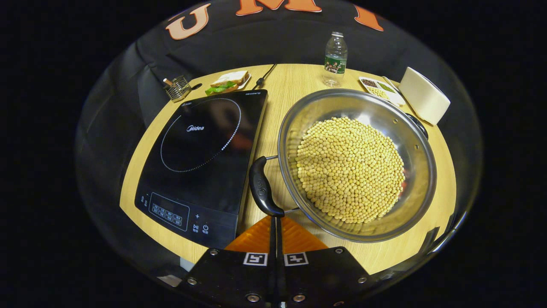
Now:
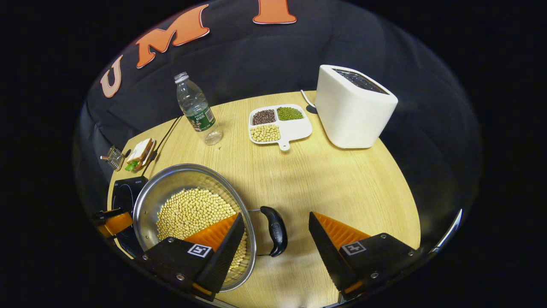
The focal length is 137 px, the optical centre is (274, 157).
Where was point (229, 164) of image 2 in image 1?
hidden
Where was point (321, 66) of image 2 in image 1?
[408, 67]
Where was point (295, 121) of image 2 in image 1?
[392, 93]
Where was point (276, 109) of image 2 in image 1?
[376, 82]
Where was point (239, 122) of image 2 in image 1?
[350, 81]
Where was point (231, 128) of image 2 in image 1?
[345, 82]
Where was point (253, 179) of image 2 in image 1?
hidden
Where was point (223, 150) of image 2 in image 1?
hidden
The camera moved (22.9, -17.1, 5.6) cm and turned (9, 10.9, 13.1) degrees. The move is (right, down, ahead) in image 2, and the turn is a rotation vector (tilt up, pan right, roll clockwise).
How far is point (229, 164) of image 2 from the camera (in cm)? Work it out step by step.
Match in image 1: hidden, so can't triangulate
Depth: about 29.7 cm
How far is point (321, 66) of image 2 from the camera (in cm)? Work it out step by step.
Match in image 1: (408, 67)
Lens distortion: too large to triangulate
Depth: about 25.9 cm
